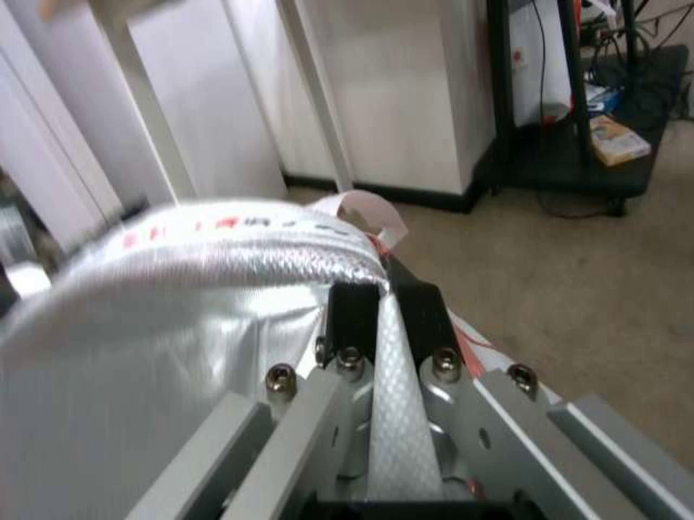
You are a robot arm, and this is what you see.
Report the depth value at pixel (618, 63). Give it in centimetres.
115.5 centimetres
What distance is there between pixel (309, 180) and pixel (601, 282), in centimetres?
114.2 centimetres
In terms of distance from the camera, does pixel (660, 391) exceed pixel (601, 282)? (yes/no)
No
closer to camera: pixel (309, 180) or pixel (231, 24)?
Pixel (231, 24)
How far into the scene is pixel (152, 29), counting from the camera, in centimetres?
119.2 centimetres
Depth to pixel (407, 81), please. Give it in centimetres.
99.8 centimetres
